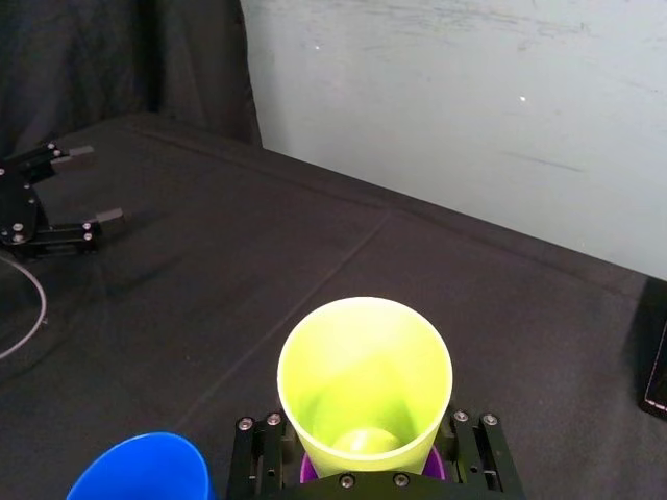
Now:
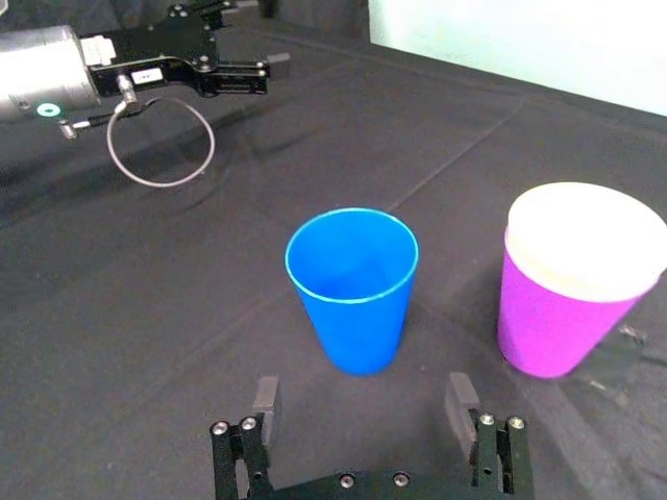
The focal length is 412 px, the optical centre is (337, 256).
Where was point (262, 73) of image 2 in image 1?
[87, 237]
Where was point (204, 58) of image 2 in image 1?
[18, 227]
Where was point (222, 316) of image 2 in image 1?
out of view
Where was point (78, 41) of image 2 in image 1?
out of view
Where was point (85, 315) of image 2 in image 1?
out of view
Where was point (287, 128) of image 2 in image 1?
[149, 255]
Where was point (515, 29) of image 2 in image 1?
[392, 121]
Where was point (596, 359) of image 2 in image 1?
out of view
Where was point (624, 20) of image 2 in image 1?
[479, 121]
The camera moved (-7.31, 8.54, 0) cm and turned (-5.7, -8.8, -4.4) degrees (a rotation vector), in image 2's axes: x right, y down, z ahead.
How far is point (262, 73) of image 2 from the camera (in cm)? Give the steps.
In image 1: (87, 237)
Lens distortion: small
Without the rotation = (87, 237) rotated by (5.7, 8.8, 4.4) degrees = (168, 183)
Shift in y = 183 - 73 = 110 px
Pixels from centre = 183 - 256 = -73 px
Depth = (focal length * move down - pixels from centre * move ahead) / shift = (412 * 8.54 - (-73) * 0) / 110 = (3518.48 - 0) / 110 = 3518.48 / 110 = 32.0 cm
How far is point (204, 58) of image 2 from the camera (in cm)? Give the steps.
In image 1: (18, 227)
Lens distortion: small
Without the rotation = (18, 227) rotated by (5.7, 8.8, 4.4) degrees = (110, 170)
Shift in y = 170 - 58 = 112 px
Pixels from centre = 170 - 256 = -86 px
Depth = (focal length * move down - pixels from centre * move ahead) / shift = (412 * 8.54 - (-86) * 0) / 112 = (3518.48 - 0) / 112 = 3518.48 / 112 = 31.4 cm
